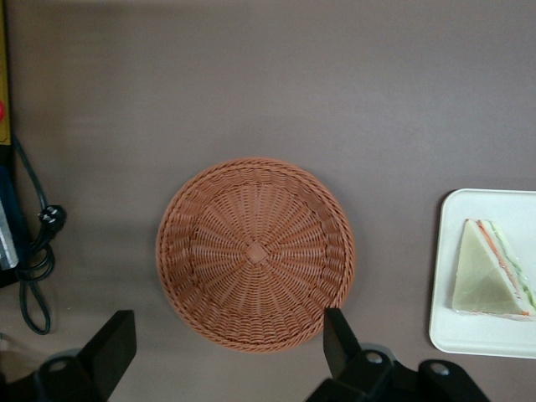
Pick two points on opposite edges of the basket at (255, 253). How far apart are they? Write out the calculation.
Physical span ≈ 29.0 cm
Edges: (187, 322), (323, 186)
Span in pixels = √((323 − 187)² + (322 − 186)²) = 192 px
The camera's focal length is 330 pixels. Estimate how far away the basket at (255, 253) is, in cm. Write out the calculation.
Depth = focal length × physical span / span in pixels = 330 × 29.0 / 192 = 49.8 cm
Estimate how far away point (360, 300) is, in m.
0.530
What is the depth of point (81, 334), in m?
0.569
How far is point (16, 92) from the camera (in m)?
0.528
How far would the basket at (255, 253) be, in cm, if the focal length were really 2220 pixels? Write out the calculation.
Depth = focal length × physical span / span in pixels = 2220 × 29.0 / 192 = 335.3 cm
